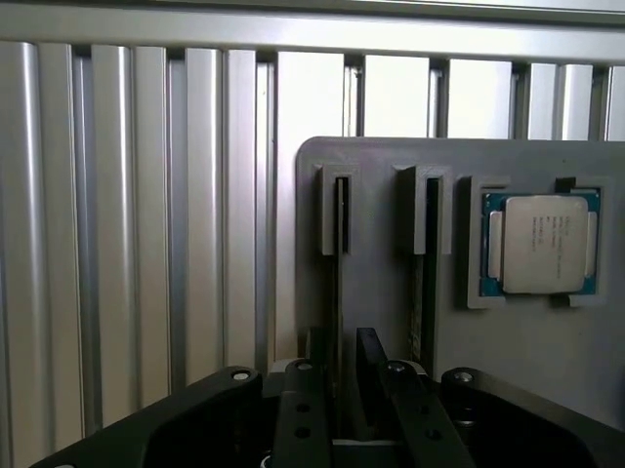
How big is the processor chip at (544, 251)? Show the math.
True size: about 4.2 cm
Edge pixels: (544, 292), (546, 195)
Size in pixels = sqrt((546 - 544)^2 + (292 - 195)^2) = 97 px
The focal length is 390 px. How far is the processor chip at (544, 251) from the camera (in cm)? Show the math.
Depth = focal length * true size / size in pixels = 390 * 4.2 / 97 = 16.9 cm
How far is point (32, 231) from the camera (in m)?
0.170
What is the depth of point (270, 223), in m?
0.178
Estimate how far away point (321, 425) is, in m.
0.081
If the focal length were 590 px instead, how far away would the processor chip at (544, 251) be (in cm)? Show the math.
Depth = focal length * true size / size in pixels = 590 * 4.2 / 97 = 25.5 cm
